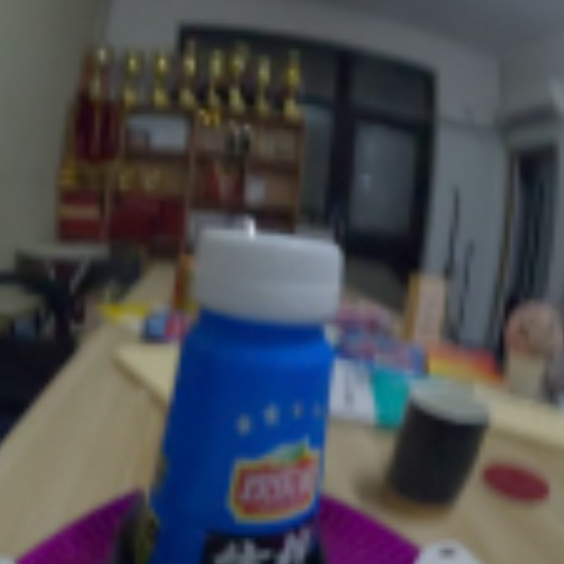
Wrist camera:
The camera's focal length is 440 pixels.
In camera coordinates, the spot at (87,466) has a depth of 0.33 m.
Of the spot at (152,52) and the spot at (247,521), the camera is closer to the spot at (247,521).
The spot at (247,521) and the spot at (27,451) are 0.32 m apart.
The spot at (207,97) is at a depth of 3.27 m.
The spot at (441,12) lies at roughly 3.02 m from the camera.
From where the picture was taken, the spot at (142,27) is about 3.22 m away.
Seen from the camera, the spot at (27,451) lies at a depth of 0.32 m.
